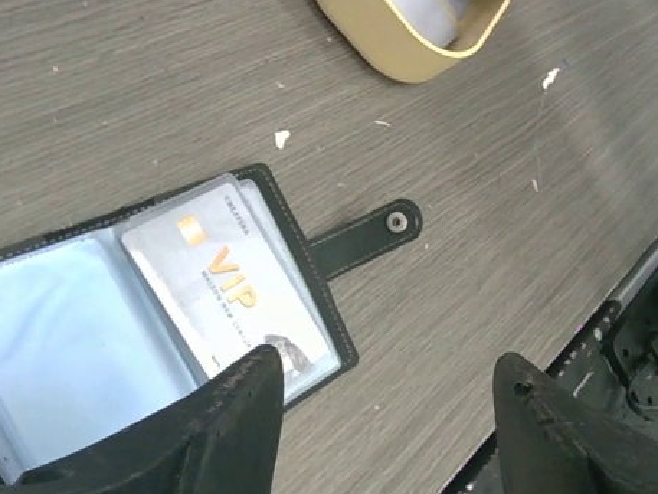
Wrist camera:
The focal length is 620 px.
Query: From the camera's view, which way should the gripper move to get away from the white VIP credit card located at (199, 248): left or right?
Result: Right.
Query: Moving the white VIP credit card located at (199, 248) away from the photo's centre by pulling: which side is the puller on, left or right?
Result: Left.
